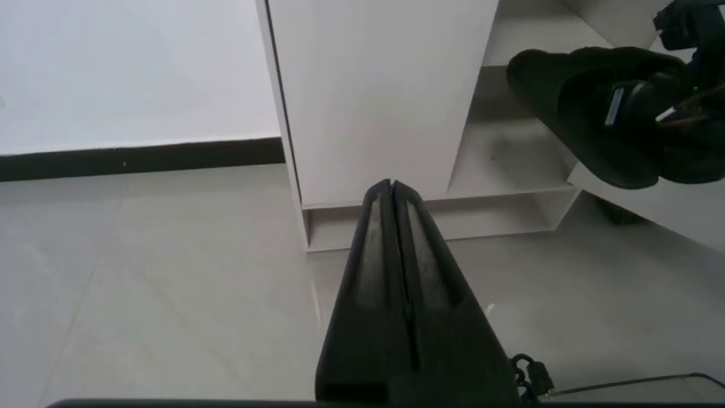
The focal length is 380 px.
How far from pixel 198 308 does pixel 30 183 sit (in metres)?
0.46

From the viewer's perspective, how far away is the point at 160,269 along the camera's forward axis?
61.7 centimetres

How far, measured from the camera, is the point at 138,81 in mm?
614

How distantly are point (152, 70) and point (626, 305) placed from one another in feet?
2.82

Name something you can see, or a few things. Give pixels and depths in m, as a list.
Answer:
- bottom panel (499, 153): 0.627 m

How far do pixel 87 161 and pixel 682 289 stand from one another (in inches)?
42.71

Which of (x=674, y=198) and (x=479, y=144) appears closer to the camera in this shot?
(x=674, y=198)

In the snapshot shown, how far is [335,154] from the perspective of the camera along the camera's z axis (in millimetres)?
475

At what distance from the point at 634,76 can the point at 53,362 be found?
782 mm

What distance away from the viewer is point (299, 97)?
407 millimetres

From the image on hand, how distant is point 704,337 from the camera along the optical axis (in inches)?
22.45

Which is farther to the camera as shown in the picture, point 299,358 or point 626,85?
point 299,358

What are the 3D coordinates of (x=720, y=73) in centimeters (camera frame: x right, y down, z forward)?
(23.3, -8.5, 24.3)

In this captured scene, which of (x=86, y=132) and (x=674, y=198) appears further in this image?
(x=86, y=132)

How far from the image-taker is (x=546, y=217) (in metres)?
0.69

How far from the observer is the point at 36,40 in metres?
0.55

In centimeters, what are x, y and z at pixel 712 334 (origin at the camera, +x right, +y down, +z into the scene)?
(54.5, 20.3, 57.3)

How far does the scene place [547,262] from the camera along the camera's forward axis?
0.65 metres
